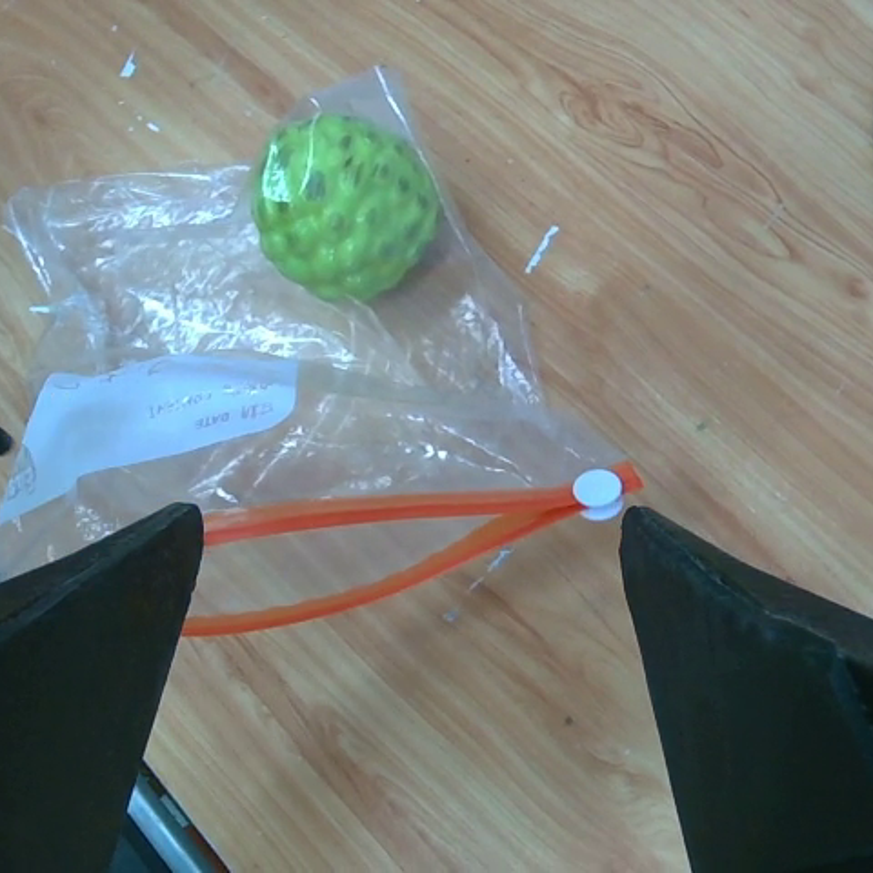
> Perspective aside, which is larger in reality, the white slider or the green leafy ball?
green leafy ball
> If the robot picked up the green leafy ball, which horizontal direction would it need to carry it to reach the white slider?
right
> In the image, to move the white slider to the green leafy ball, is the direction down or up?
up
